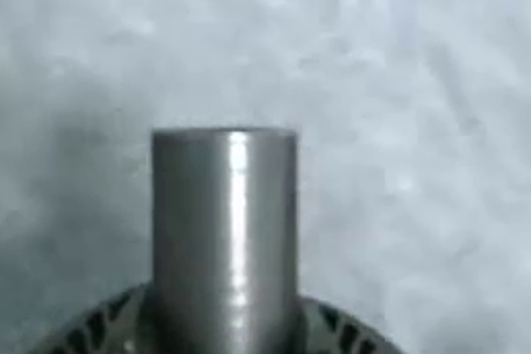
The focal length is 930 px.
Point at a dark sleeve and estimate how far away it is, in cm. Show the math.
Pixel: (223, 258)
Opposite edges: (153, 275), (297, 275)
Size in pixels = 297 − 153 = 144 px
True size ≈ 1.8 cm
Depth = focal length × true size ÷ size in pixels = 930 × 1.8 ÷ 144 = 11.6 cm
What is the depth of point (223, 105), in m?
0.19
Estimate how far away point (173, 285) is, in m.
0.11
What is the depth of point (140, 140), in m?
0.18
